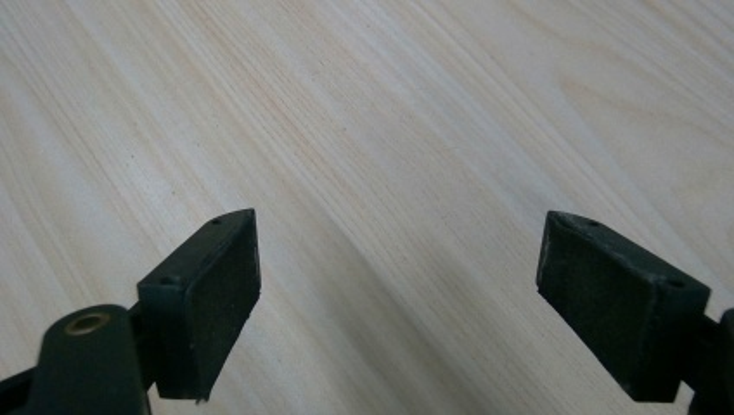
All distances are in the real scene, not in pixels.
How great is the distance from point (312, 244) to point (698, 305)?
10.7 cm

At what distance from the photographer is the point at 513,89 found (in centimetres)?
14.8

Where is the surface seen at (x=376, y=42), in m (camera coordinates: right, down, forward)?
(0.005, -0.069, 0.155)

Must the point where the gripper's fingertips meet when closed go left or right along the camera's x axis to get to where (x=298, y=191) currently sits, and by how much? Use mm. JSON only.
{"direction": "left", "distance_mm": 34}

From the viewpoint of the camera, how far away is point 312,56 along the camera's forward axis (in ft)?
0.507

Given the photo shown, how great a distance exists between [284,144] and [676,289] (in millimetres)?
125

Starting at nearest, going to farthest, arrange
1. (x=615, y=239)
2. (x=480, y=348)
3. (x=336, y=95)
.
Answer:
1. (x=615, y=239)
2. (x=480, y=348)
3. (x=336, y=95)

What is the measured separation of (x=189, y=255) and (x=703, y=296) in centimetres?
9.1

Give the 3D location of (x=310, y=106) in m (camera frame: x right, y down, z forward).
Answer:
(-0.022, -0.041, 0.150)

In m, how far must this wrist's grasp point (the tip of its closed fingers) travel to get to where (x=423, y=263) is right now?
0.028

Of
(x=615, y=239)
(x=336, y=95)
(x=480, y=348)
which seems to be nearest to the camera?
(x=615, y=239)

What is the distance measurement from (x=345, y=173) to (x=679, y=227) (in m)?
0.123

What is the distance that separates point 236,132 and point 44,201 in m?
0.080

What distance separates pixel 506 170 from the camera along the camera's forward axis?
0.463ft

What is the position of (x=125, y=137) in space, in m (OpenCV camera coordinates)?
(-0.097, -0.029, 0.150)

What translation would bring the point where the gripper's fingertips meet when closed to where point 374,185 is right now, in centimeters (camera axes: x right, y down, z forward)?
(-0.5, -1.7, 3.0)

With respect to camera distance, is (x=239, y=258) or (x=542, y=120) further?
(x=542, y=120)

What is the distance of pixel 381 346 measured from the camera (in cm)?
13.0

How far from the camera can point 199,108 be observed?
15.2cm

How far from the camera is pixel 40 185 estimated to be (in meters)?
0.148

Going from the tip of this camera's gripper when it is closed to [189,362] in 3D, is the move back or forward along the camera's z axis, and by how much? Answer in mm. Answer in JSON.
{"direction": "back", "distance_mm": 47}

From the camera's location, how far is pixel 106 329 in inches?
2.37

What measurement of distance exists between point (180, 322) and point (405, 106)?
0.114 m

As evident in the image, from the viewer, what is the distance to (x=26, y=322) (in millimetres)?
137

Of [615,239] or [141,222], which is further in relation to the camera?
[141,222]

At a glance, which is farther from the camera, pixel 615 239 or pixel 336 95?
pixel 336 95

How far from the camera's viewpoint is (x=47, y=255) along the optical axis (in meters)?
0.142
